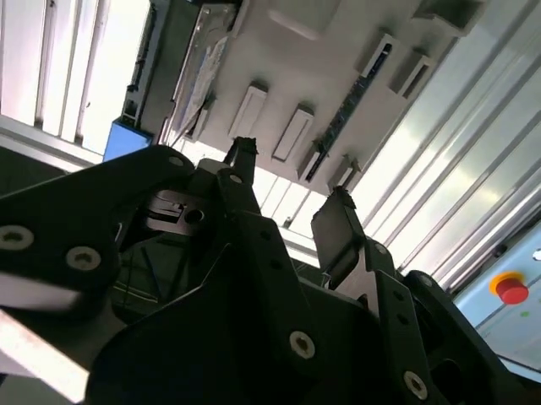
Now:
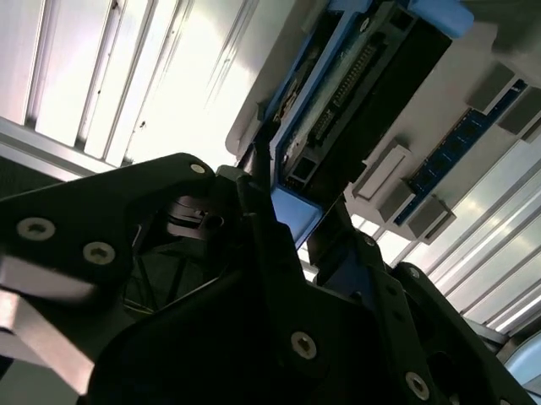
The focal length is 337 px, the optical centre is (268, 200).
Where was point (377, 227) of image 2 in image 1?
[302, 188]
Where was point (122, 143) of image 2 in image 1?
[73, 121]
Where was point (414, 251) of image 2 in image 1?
hidden
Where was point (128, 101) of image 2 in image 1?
[73, 85]
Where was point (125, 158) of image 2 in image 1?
[77, 134]
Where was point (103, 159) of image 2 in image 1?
[59, 136]
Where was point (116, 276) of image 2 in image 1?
on the gripper
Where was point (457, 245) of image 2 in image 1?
[380, 202]
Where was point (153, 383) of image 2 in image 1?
on the gripper
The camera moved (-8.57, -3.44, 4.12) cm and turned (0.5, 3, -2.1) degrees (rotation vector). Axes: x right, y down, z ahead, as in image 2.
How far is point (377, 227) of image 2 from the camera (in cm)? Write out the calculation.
In image 1: (302, 188)
Lens distortion: small
Corrected for the turn = (302, 188) rotated by (-0.5, -3, 2.1) degrees = (285, 192)
Shift in x = 285 - 377 = -92 px
Pixels from centre = 285 - 268 = 17 px
Depth = (focal length · move right - pixels from centre · move ahead) / shift = (337 · (-8.57) - 17 · 4.12) / (-92) = (-2888.09 - 70.04) / (-92) = -2958.13 / (-92) = 32.2 cm
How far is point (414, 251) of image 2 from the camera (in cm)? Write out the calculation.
In image 1: hidden, so can't triangulate
Depth ≈ 33.6 cm
